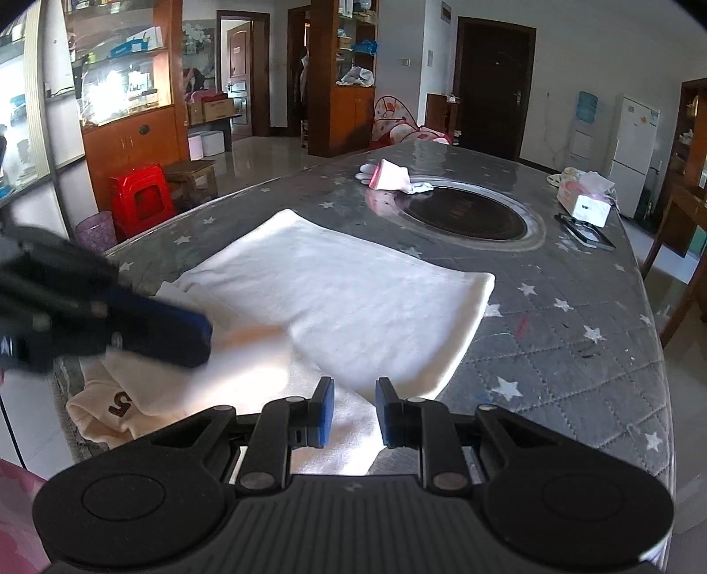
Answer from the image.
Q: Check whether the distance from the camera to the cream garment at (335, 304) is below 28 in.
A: Yes
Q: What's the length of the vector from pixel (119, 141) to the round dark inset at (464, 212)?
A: About 81.1 in
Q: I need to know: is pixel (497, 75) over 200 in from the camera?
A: No
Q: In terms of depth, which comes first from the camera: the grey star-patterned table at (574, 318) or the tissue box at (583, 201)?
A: The grey star-patterned table
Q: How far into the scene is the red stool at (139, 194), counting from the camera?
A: About 58.6 in
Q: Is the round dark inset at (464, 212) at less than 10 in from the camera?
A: No
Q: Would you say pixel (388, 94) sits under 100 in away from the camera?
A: No
